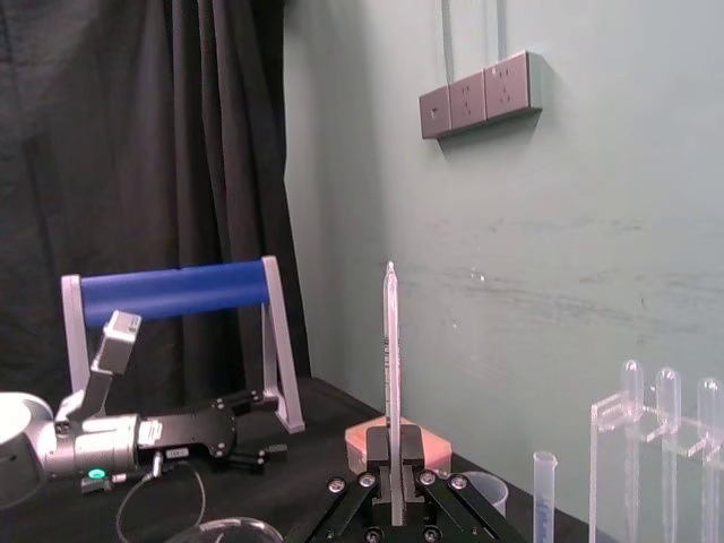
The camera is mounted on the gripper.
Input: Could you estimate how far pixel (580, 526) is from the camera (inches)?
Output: Approx. 18.0 in
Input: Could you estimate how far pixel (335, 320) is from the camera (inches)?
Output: Approx. 56.7 in
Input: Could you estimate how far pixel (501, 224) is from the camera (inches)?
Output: Approx. 32.7 in
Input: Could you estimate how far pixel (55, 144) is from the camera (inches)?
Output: Approx. 45.9 in
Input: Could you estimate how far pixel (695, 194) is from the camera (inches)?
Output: Approx. 22.3 in
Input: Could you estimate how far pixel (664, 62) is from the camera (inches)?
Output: Approx. 22.5 in
